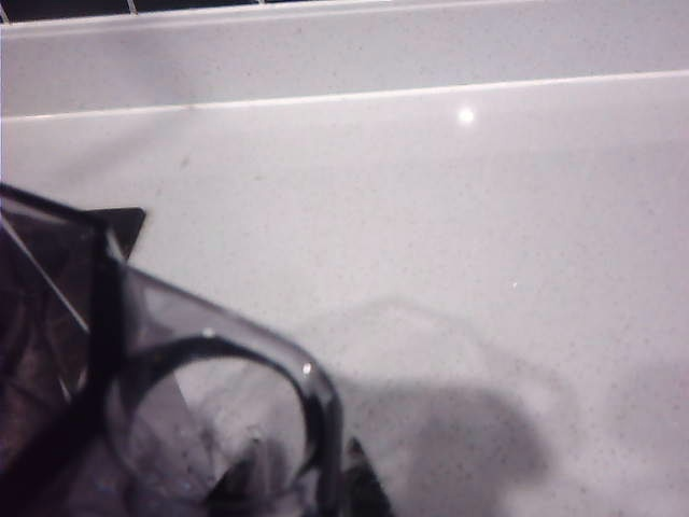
- the spot at 566,61 distance from lens: 0.31 m
- Distance (the spot at 665,453, the spot at 430,212): 0.13 m
- estimated depth of the spot at 430,212: 0.24 m
- the spot at 665,453 z-depth: 0.15 m
- closer to viewer the spot at 235,273 vs the spot at 488,481: the spot at 488,481
- the spot at 280,211 range from camera: 0.24 m
- range to the spot at 251,276: 0.21 m
